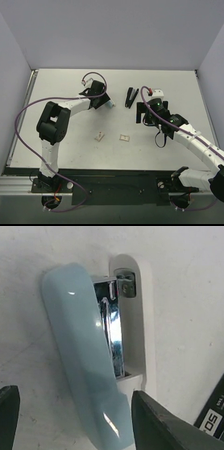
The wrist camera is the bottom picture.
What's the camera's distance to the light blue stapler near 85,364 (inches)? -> about 5.9 in
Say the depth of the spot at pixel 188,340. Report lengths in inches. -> about 8.7 in
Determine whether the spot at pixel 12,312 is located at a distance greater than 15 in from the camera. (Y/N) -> N
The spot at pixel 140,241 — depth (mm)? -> about 184 mm
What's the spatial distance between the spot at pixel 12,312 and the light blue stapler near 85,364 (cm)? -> about 4.4 cm
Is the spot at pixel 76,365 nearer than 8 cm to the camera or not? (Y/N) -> N
